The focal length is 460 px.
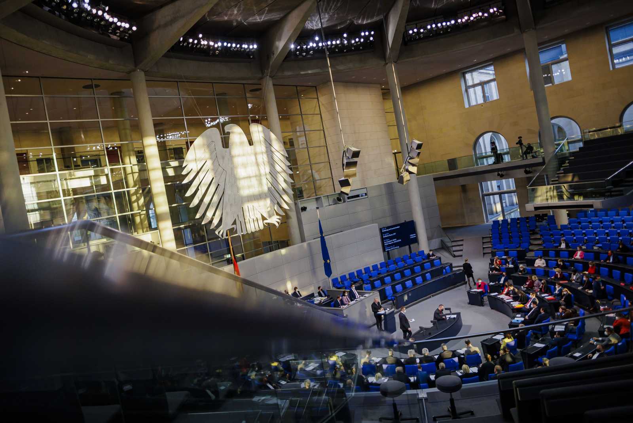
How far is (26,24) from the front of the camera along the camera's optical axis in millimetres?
10516

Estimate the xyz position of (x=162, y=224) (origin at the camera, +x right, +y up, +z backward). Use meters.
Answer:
(-4.72, -0.39, -14.04)

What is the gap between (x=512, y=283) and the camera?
13.6 m

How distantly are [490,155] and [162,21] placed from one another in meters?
15.5

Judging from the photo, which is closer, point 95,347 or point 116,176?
point 95,347

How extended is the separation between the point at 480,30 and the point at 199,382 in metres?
20.9

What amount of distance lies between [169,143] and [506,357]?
13.2 m

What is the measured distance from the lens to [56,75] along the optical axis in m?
13.7

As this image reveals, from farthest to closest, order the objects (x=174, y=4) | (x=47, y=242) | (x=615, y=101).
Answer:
(x=615, y=101)
(x=174, y=4)
(x=47, y=242)

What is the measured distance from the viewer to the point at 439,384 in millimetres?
4531

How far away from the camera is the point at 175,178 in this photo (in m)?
16.0

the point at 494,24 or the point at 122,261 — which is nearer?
the point at 122,261

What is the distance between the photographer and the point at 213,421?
6.97 ft

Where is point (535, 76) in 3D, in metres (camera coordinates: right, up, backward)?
(9.09, 5.59, -19.08)

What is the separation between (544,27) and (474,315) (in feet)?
41.9

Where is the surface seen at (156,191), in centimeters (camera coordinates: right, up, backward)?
(-490, 61, -1406)

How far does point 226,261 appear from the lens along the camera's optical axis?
16453mm

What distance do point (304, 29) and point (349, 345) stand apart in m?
16.2

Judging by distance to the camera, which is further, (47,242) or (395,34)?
(395,34)

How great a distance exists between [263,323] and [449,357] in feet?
15.9

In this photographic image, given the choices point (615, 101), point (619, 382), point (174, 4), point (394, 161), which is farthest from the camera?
point (394, 161)

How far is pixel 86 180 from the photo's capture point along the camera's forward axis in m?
13.9

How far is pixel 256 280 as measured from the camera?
50.9 ft
